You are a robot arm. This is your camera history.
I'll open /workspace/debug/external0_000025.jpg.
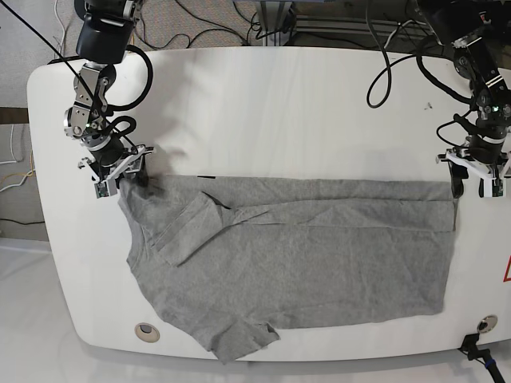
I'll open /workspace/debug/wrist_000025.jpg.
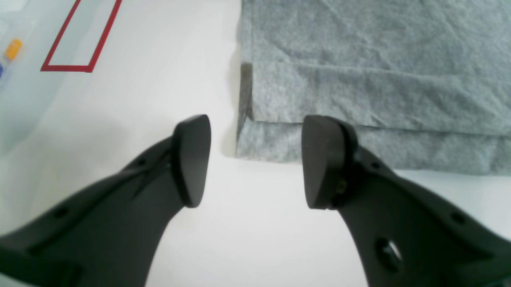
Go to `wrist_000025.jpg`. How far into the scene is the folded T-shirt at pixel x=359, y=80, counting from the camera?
21 centimetres.
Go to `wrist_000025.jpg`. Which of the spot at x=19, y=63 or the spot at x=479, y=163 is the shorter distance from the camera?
The spot at x=479, y=163.
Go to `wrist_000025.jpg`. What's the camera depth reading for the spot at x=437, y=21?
23 centimetres.
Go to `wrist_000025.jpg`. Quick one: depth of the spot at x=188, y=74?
26 centimetres.
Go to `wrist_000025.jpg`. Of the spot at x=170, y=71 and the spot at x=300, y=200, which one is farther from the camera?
The spot at x=170, y=71.
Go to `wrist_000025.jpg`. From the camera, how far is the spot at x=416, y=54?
22 centimetres.
